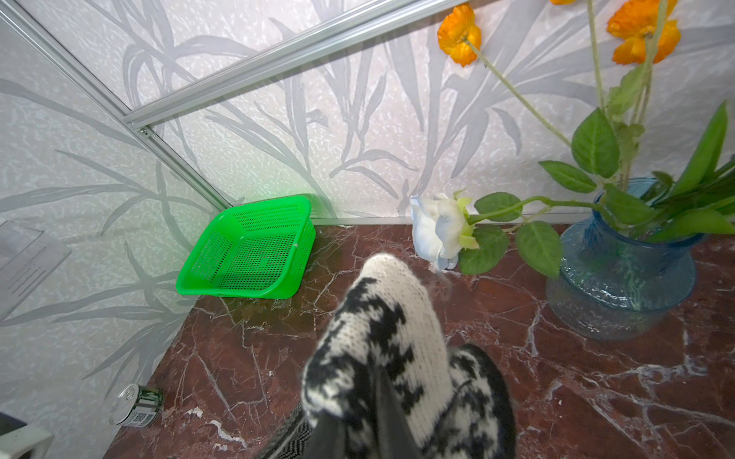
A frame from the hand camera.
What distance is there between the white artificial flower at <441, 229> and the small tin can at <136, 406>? about 0.733 m
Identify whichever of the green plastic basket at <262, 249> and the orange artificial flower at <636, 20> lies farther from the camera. the green plastic basket
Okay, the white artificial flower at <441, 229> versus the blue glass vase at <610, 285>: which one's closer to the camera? the white artificial flower
